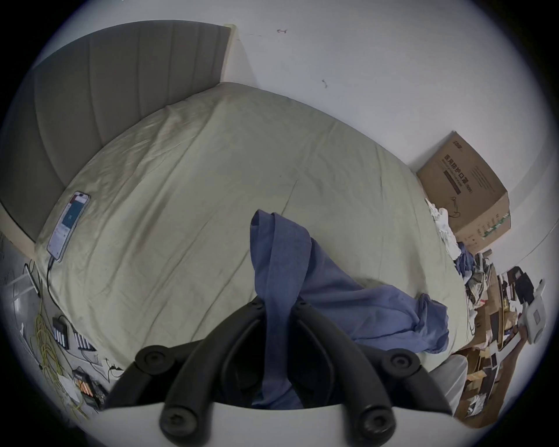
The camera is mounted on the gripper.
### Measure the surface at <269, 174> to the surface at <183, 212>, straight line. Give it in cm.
20.0

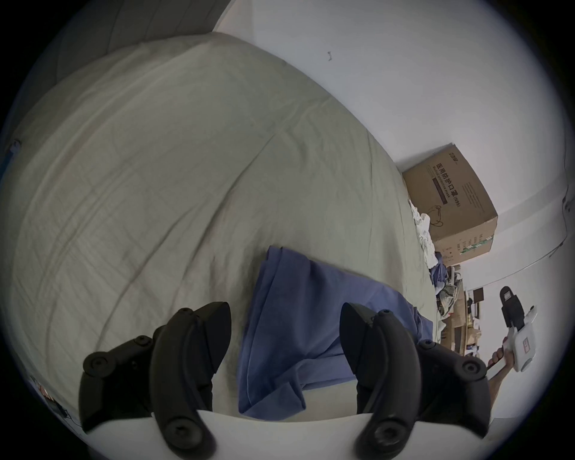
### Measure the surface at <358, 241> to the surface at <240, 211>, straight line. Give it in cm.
21.6

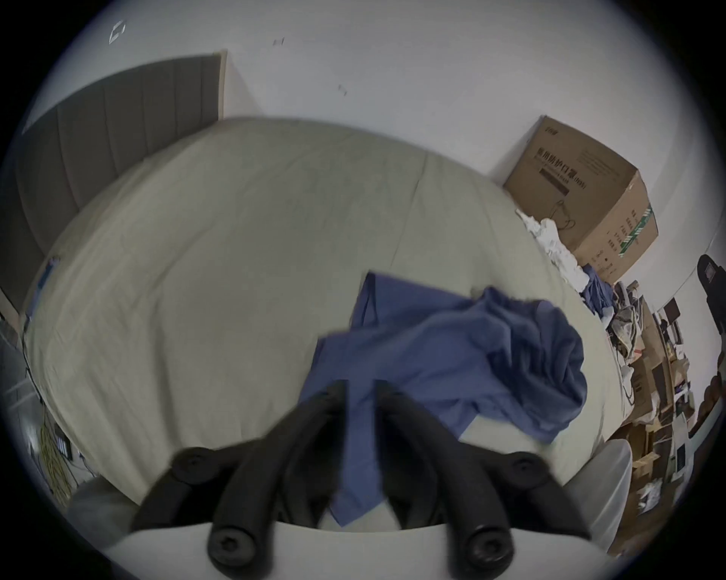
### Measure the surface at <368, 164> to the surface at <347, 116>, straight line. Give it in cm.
52.9

